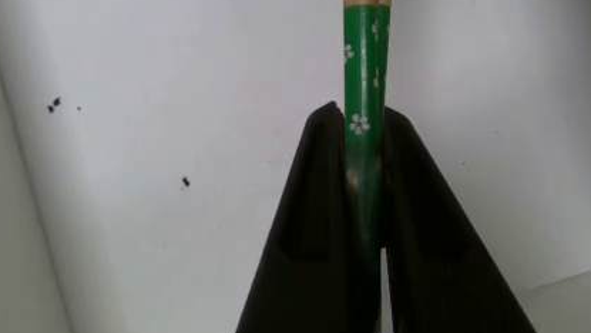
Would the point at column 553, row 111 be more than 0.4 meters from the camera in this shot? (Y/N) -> N
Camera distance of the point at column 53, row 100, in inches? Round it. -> From the lens, the point at column 53, row 100 is about 10 inches away.
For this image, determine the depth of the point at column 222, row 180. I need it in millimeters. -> The range from the camera to the point at column 222, row 180 is 238 millimeters.
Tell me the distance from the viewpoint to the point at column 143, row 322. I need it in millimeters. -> In this image, the depth of the point at column 143, row 322 is roughly 244 millimeters.
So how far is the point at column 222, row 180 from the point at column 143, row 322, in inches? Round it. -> The point at column 222, row 180 and the point at column 143, row 322 sit about 3 inches from each other.
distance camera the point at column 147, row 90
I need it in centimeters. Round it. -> The estimated depth of the point at column 147, row 90 from the camera is 24 centimeters.
